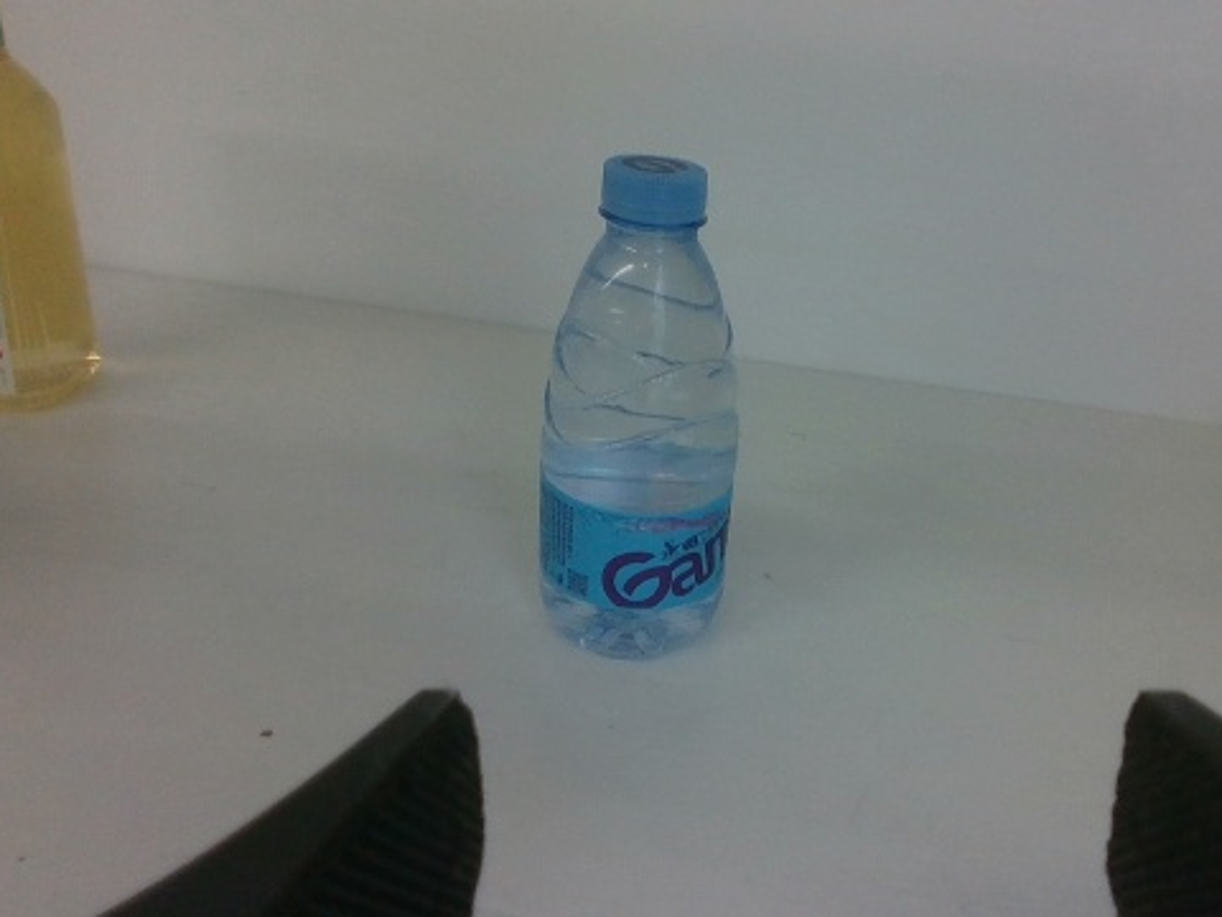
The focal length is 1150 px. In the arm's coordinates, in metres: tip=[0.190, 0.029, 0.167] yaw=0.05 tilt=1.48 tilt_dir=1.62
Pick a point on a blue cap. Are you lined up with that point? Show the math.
Blue cap: at (653, 192)
Spot straight below the gripper: below the picture
Gap right in the picture ≈ -0.036 m
Gap up in the picture ≈ 0.253 m
Picture right, in the arm's axes = (cos(yaw), sin(yaw)) = (cos(0.05), sin(0.05)) = (0.999, 0.050)
Picture up, in the arm's axes = (-sin(yaw), cos(yaw)) = (-0.050, 0.999)
Move = gap right * picture right + gap up * picture up = -0.036 * (0.999, 0.050) + 0.253 * (-0.050, 0.999) = (-0.049, 0.251) m
Target = tip + move = (0.190, 0.029) + (-0.049, 0.251) = (0.141, 0.280) m
Length of the move = sqrt((-0.049)^2 + 0.251^2) = 0.256 m
Lined up (within 0.02 m)? 0.256 >= 0.02, so no
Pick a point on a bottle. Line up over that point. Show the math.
Bottle: at (640, 424)
Spot straight below the gripper: below the picture
Gap right in the picture ≈ -0.034 m
Gap up in the picture ≈ 0.240 m
Picture right, in the arm's axes = (cos(yaw), sin(yaw)) = (cos(0.05), sin(0.05)) = (0.999, 0.050)
Picture up, in the arm's axes = (-sin(yaw), cos(yaw)) = (-0.050, 0.999)
Move = gap right * picture right + gap up * picture up = -0.034 * (0.999, 0.050) + 0.240 * (-0.050, 0.999) = (-0.046, 0.238) m
Target = tip + move = (0.190, 0.029) + (-0.046, 0.238) = (0.144, 0.267) m
Length of the move = sqrt((-0.046)^2 + 0.238^2) = 0.242 m
Already lined up (within 0.02 m)? 0.242 >= 0.02, so no
